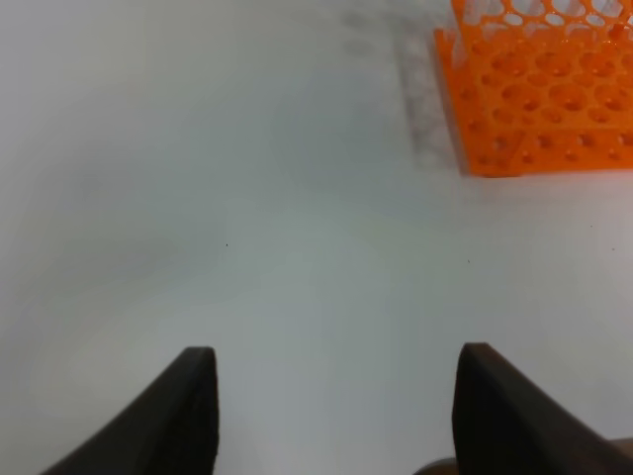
Operator: Which is further into the scene, the surface at (246, 283) or the rack at (539, 99)?
Robot: the rack at (539, 99)
Operator: I'd like the distance from the camera to the surface at (517, 23).
Robot: 52.1 centimeters
Operator: Estimate the camera's range to the surface at (90, 61).
Robot: 50.6 centimeters
Operator: Depth to the surface at (419, 184), please.
Robot: 46.6 centimeters
